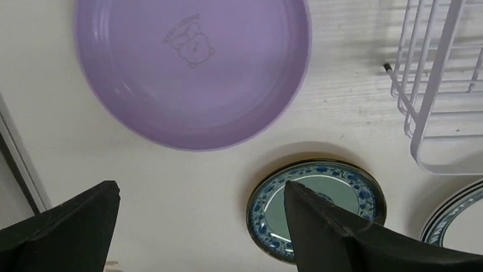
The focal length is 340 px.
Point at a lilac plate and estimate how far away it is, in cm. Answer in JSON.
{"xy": [193, 28], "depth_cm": 29.4}
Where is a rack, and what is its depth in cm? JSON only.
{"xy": [434, 73], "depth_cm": 19.3}
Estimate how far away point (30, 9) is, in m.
0.298
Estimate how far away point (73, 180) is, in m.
0.401
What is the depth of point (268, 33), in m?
0.291
